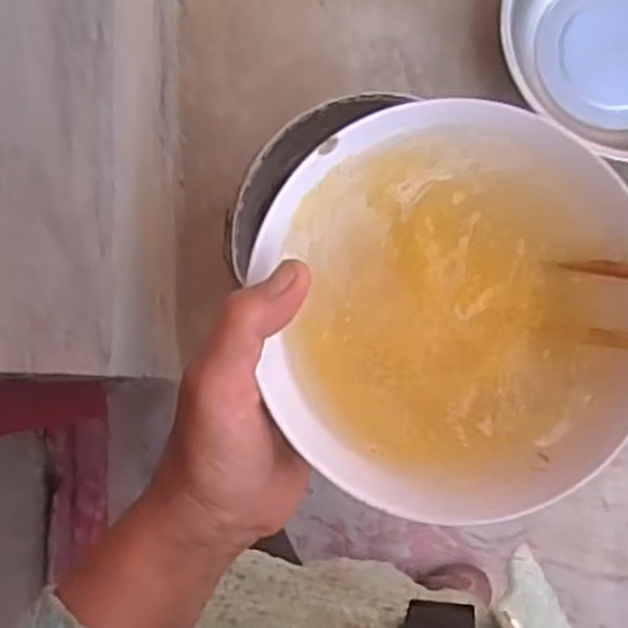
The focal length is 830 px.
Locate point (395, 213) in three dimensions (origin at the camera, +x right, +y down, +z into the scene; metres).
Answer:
(0.032, -0.039, 0.327)

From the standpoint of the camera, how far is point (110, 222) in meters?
0.81

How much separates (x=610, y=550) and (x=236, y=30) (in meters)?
0.93

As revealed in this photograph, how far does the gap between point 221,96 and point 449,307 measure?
94.5cm

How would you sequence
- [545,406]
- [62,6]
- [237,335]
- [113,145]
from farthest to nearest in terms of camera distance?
[113,145], [62,6], [545,406], [237,335]

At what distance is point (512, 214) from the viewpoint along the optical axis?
0.33 m

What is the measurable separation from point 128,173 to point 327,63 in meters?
0.46

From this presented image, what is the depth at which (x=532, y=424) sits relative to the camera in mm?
324

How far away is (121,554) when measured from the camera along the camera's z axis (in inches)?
12.27

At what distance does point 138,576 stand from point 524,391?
6.52 inches

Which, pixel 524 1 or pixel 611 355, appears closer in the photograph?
pixel 611 355

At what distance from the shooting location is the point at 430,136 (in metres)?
0.32

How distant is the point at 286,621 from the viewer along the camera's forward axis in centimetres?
41.7

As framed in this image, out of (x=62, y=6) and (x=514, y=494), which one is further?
(x=62, y=6)

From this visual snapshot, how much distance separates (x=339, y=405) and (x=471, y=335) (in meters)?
0.06

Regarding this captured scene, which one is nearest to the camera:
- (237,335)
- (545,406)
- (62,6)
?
(237,335)

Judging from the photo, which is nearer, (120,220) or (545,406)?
(545,406)

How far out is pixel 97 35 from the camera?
2.572 ft

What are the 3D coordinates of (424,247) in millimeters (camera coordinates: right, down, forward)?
(44, -26, 330)

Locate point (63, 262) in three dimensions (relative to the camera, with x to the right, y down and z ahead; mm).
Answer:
(-204, -42, 665)

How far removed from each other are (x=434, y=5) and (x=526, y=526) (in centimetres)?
77.2

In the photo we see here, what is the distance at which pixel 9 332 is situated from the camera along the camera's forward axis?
542mm

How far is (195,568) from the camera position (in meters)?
0.32
